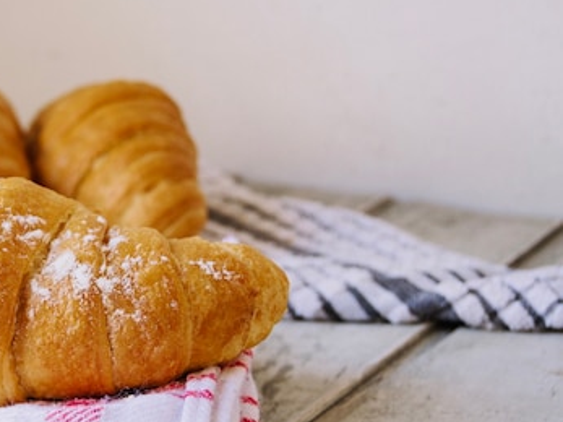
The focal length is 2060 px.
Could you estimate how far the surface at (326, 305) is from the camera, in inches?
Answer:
about 27.1 inches
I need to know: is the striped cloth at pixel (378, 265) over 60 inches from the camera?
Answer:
no
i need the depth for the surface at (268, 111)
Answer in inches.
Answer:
about 35.8 inches
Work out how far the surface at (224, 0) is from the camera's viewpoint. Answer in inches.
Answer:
about 35.5 inches
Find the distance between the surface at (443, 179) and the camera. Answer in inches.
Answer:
about 33.7 inches
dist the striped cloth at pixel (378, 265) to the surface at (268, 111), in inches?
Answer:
about 7.1 inches
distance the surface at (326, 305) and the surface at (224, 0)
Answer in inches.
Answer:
about 9.5 inches
